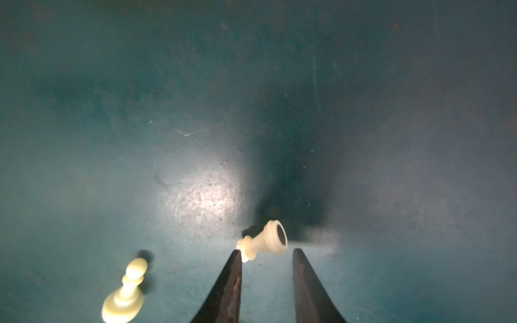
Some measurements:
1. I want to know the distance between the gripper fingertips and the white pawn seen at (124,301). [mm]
96 millimeters
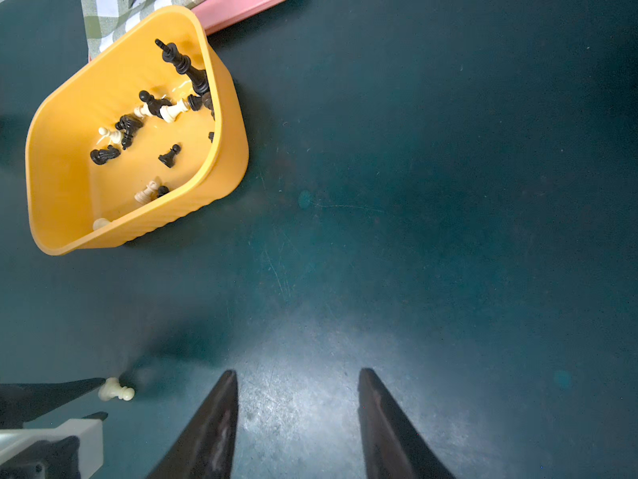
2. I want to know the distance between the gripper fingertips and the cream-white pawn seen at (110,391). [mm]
298 millimeters
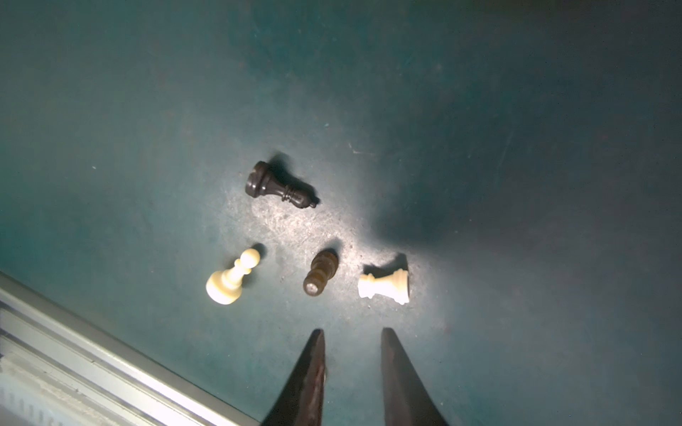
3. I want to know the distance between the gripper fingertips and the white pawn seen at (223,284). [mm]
93 millimeters
